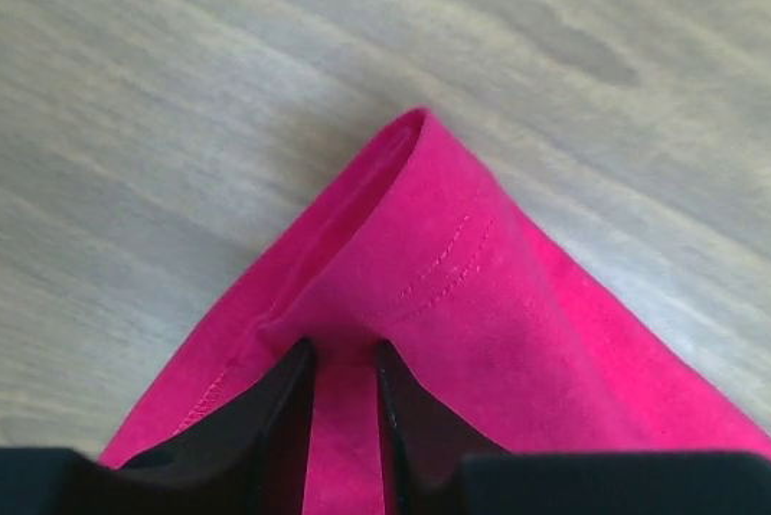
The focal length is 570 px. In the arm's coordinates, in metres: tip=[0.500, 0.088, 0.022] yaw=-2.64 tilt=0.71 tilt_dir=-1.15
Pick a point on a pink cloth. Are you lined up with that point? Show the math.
Pink cloth: pixel (414, 253)
Going straight down, the gripper lands at: (343, 344)
Error right in the image ≈ 0.019 m
Error up in the image ≈ 0.025 m
Image right, in the arm's axes = (cos(yaw), sin(yaw)) = (cos(-2.64), sin(-2.64)) = (-0.877, -0.481)
Image up, in the arm's axes = (-sin(yaw), cos(yaw)) = (0.481, -0.877)
Move = error right × image right + error up × image up = 0.019 × (-0.877, -0.481) + 0.025 × (0.481, -0.877) = (-0.005, -0.031) m
Goal = tip + move = (0.500, 0.088) + (-0.005, -0.031) = (0.495, 0.057) m
Distance to move = √((-0.005)² + (-0.031)²) = 0.031 m
Lined up (within 0.02 m)? 0.031 ≥ 0.02, so no
